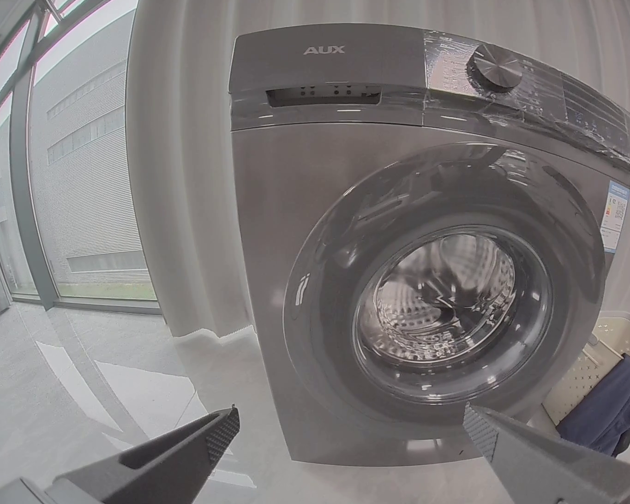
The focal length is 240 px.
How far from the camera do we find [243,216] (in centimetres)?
30.0

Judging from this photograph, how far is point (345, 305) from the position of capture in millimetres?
295

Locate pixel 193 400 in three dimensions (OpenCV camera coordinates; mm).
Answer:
(-440, 493, 697)

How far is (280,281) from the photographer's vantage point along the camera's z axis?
319mm

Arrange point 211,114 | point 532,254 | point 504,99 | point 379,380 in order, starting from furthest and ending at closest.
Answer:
1. point 211,114
2. point 379,380
3. point 532,254
4. point 504,99

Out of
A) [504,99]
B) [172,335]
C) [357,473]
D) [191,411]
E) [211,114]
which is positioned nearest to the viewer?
[504,99]

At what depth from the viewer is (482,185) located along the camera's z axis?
0.24 metres

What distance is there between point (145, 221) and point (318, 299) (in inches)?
35.81

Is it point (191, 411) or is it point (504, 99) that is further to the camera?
point (191, 411)

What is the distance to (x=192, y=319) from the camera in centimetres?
103.9

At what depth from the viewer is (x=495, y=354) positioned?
1.087 feet

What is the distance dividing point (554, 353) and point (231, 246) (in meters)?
1.00

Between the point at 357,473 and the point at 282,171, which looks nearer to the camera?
the point at 282,171

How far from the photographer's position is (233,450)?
0.52 meters

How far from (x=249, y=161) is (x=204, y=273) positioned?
29.89 inches

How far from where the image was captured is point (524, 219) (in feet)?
0.80

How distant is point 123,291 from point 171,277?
0.74 m

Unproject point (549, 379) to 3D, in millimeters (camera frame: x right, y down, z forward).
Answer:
(393, 201, 250)

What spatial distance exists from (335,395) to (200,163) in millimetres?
846

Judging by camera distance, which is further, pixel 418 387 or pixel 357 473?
pixel 357 473

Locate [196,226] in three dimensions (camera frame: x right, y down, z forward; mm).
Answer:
(-439, -103, 865)

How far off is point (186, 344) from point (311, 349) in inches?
37.85

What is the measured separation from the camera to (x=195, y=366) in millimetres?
865
